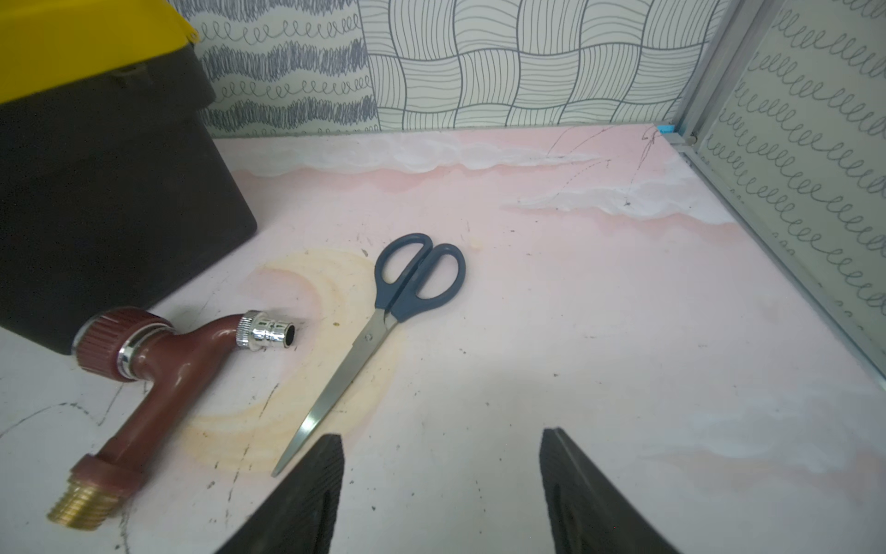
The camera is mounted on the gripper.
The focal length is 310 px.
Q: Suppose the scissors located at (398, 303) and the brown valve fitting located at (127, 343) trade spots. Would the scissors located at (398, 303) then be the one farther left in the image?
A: Yes.
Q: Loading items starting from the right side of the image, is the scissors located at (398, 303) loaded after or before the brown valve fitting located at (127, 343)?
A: Before.
